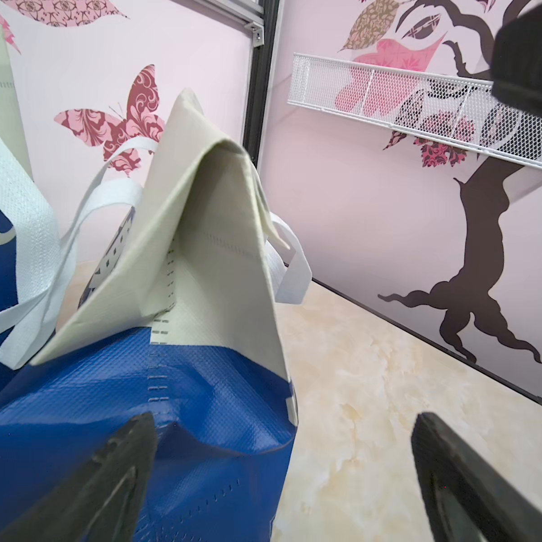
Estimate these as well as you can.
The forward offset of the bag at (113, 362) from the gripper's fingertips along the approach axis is 1.9 cm.
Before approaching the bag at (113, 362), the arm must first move 6.0 cm to the left and 0.9 cm up.
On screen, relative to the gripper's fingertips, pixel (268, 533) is lower.
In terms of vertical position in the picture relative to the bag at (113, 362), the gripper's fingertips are further down.
